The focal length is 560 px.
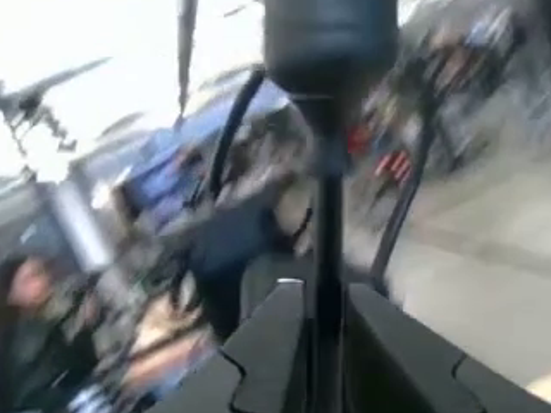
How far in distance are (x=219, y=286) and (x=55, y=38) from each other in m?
3.491

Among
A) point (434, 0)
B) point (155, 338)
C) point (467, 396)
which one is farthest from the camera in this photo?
point (434, 0)

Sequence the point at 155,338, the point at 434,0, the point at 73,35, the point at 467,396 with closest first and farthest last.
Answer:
the point at 467,396
the point at 155,338
the point at 73,35
the point at 434,0

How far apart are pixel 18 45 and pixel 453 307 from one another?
3.010m

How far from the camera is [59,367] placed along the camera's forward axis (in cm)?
184.2

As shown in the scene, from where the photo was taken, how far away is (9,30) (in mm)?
3325

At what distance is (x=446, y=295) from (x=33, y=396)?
2.475 metres

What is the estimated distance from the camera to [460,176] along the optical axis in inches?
204.85

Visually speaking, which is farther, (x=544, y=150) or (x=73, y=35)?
(x=544, y=150)

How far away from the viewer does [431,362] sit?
0.237 ft

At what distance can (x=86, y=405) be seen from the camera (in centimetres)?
187.4

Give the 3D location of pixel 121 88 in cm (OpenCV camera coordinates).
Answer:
(-94.3, -72.1, 343.0)

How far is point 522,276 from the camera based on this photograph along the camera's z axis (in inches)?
127.31

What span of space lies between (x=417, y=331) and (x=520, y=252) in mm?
3819

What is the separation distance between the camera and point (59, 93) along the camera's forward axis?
11.189 feet

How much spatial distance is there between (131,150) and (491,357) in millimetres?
2352

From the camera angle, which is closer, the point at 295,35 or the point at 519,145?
the point at 295,35

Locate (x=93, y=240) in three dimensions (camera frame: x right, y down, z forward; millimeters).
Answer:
(-1064, 197, 3276)

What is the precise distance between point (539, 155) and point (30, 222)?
4277mm

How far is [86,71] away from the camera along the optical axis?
3.399 metres

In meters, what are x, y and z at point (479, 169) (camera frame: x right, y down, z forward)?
(1.887, -0.342, 5.164)

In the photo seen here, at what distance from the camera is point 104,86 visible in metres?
3.420

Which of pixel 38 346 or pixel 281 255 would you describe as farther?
pixel 38 346
